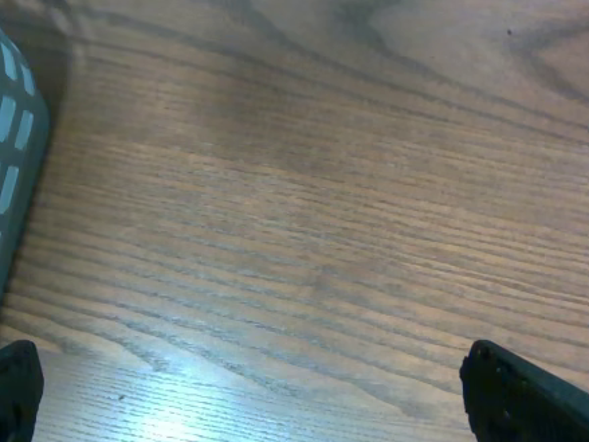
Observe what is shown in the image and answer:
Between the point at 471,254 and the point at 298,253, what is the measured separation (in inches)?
4.37

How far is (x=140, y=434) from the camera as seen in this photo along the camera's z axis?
0.267 metres

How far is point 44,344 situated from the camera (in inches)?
10.36

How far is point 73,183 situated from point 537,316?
0.310 metres

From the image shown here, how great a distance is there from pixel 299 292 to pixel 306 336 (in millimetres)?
28

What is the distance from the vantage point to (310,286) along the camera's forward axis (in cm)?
28.1

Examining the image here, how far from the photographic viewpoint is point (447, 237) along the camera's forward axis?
11.45 inches

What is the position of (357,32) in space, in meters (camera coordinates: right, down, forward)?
(0.041, -0.125, 0.292)

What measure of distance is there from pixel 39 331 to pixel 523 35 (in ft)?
1.219

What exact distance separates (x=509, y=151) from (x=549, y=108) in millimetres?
40

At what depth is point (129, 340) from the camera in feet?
0.881

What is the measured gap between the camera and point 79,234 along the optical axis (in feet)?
0.880

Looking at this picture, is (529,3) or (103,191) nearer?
(103,191)

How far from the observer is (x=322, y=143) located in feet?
0.938

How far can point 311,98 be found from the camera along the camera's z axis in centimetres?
28.7

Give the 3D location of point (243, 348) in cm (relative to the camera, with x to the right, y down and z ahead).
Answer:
(-3.3, 8.1, 27.5)

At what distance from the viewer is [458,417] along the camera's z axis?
0.940ft

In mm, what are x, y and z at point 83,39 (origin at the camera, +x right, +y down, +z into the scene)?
(-141, -121, 274)

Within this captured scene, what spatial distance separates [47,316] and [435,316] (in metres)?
0.248

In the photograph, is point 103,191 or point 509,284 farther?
point 509,284
